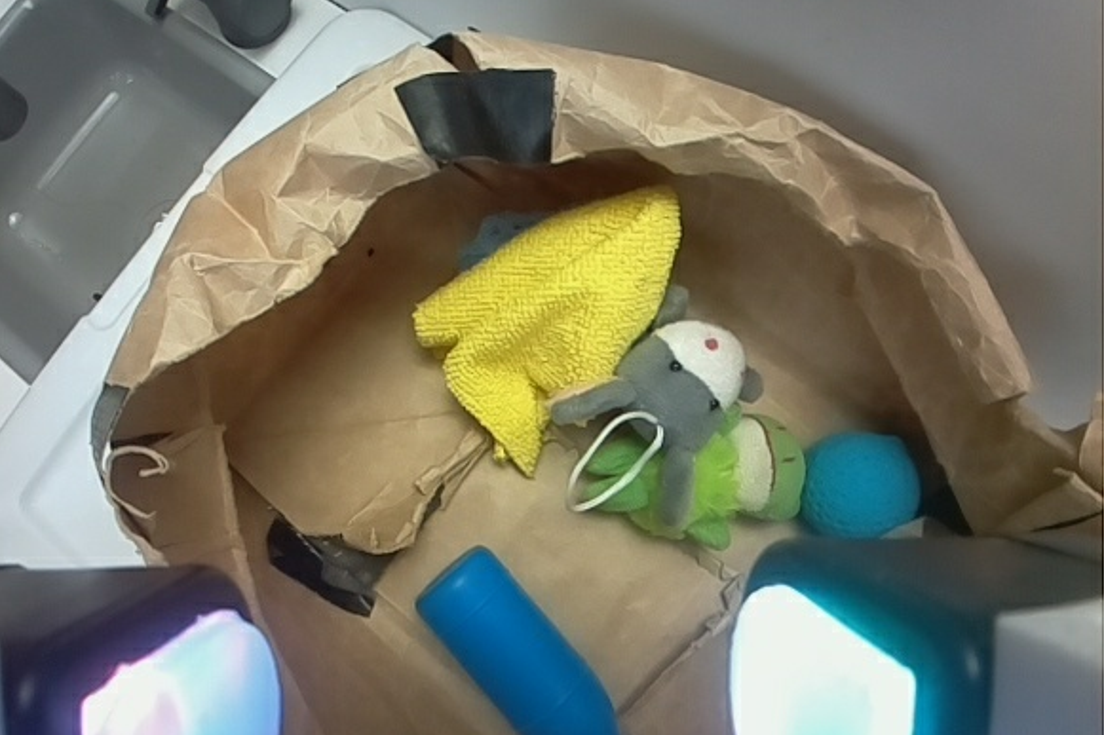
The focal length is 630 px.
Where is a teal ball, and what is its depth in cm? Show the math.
Pixel: (859, 483)
Endpoints: (806, 481), (919, 488)
Size in the image = sqrt((919 - 806)**2 + (488 - 481)**2) = 113 px
Actual size ~ 3.7 cm
Distance from the camera = focal length * actual size / size in the image = 630 * 3.7 / 113 = 20.6 cm
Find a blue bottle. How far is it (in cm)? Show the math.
Pixel: (529, 669)
Endpoints: (515, 728), (588, 667)
Size in the image = sqrt((588 - 515)**2 + (728 - 667)**2) = 95 px
Actual size ~ 3.1 cm
Distance from the camera = focal length * actual size / size in the image = 630 * 3.1 / 95 = 20.6 cm
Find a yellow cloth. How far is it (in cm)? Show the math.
Pixel: (555, 310)
Endpoints: (456, 401), (679, 246)
Size in the image = sqrt((679 - 456)**2 + (401 - 246)**2) = 272 px
Actual size ~ 8.7 cm
Distance from the camera = focal length * actual size / size in the image = 630 * 8.7 / 272 = 20.2 cm
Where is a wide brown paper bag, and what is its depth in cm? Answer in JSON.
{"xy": [880, 240], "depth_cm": 16.2}
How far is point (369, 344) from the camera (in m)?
0.256
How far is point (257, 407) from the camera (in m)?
0.253
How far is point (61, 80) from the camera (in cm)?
35.8
